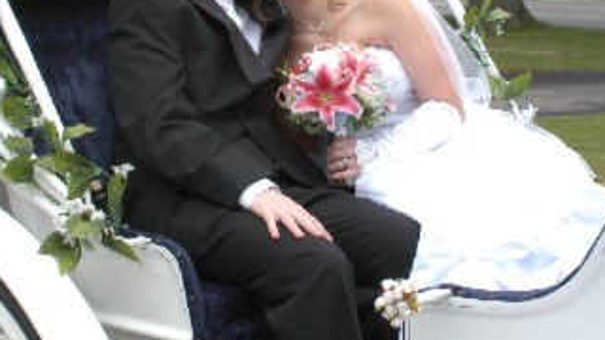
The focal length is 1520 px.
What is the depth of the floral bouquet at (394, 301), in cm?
269.9
